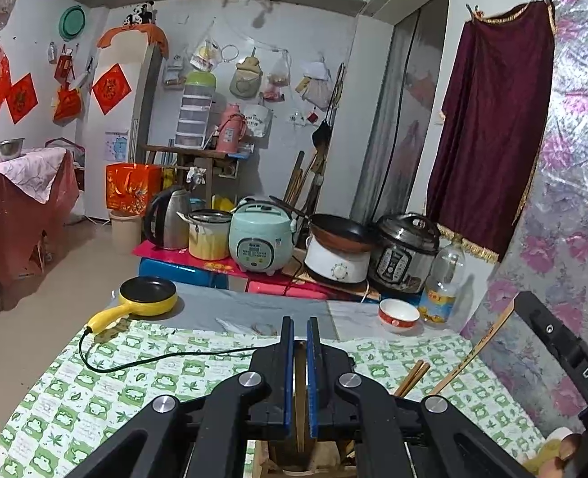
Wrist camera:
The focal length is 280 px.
**Which is the more faraway one, the yellow electric pan at (150, 300) or the red-and-white bowl at (399, 315)?**
the red-and-white bowl

**Tell me the distance from the viewpoint to the oil bottle at (441, 286).**
2.4 ft

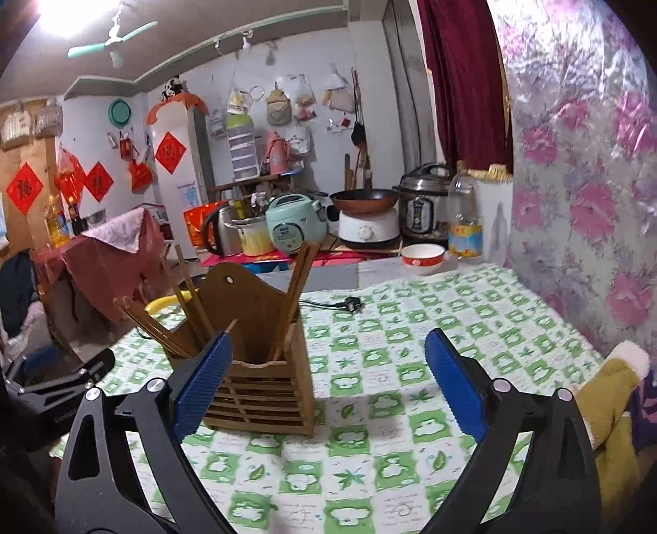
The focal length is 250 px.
**Which is the more faraway one, the holder at (263, 390) or the red-and-white bowl at (423, 256)?**
the red-and-white bowl

**Tell me the distance from the viewpoint to the plug at (352, 306).**
1.7 ft

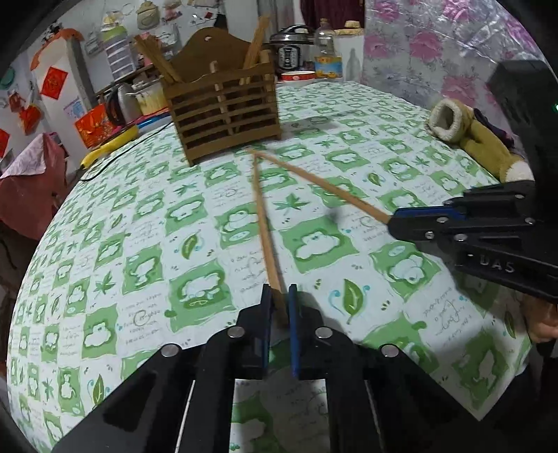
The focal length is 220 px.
**Which is the more faraway one, the tablecloth at (140, 244) or the slatted holder at (222, 115)?**
the slatted holder

**Tell me the distance from the viewpoint to point (259, 75).**
0.7 ft

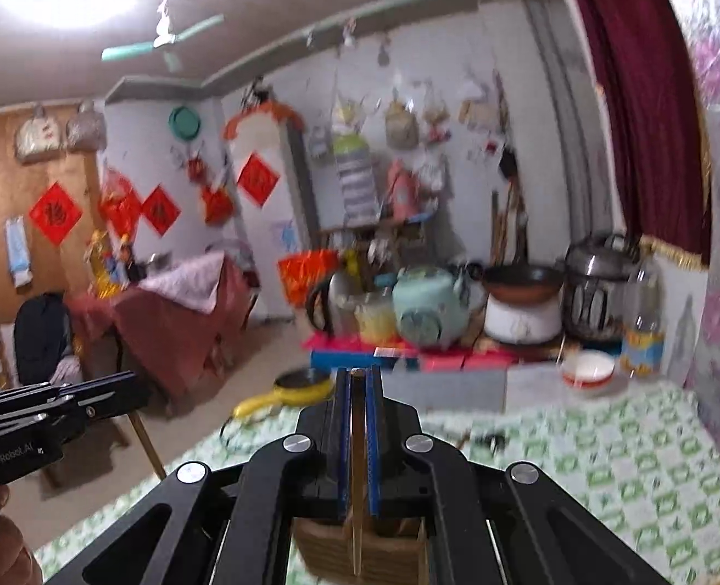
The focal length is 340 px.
**Which is the more faraway one, point (318, 102) or the holder at (392, 561)?**
point (318, 102)

**Tell me the distance from the viewpoint to point (91, 245).**
4.3 ft

